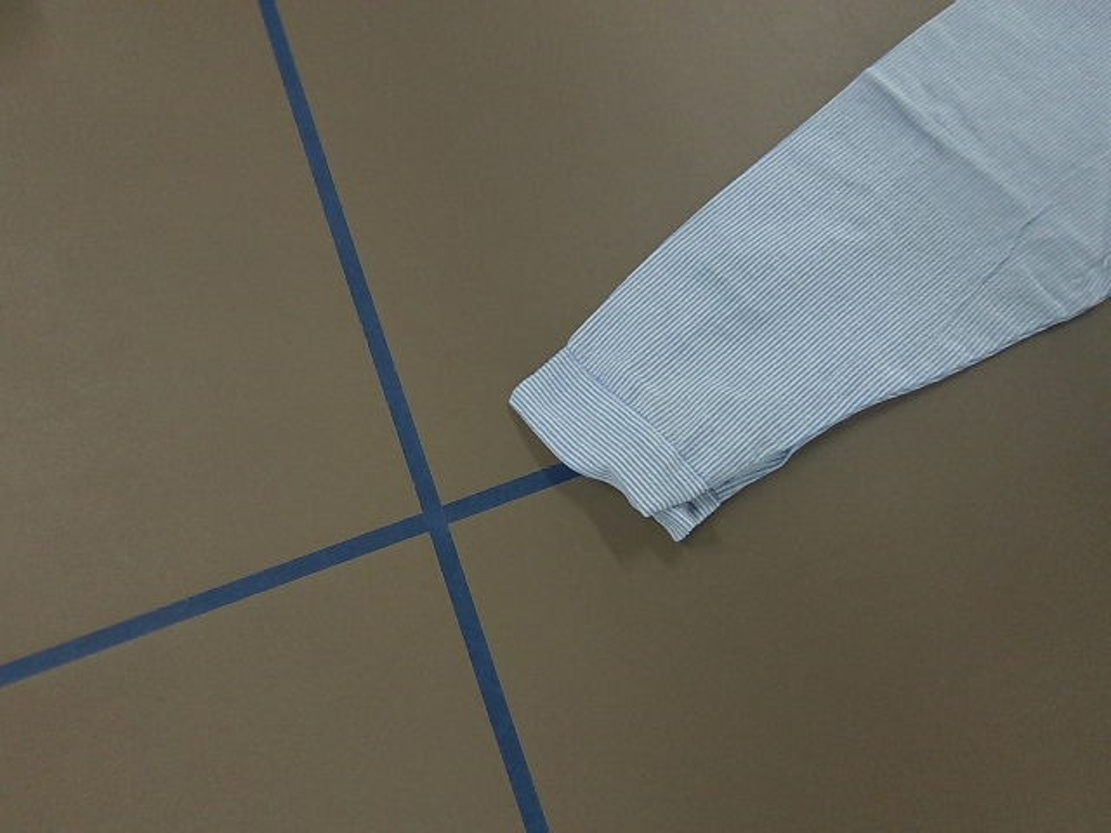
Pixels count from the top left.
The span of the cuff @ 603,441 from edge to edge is 4 cm.
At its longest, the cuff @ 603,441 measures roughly 11 cm.
